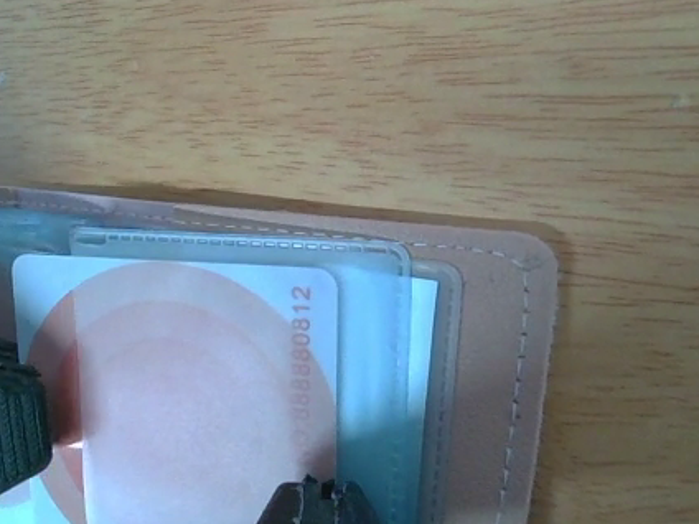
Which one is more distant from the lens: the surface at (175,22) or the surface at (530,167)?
the surface at (175,22)

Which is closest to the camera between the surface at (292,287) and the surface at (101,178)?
the surface at (292,287)

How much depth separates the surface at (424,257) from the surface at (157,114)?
0.020 m

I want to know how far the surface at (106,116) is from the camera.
0.111 m

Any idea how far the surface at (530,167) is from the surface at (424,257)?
0.017 m

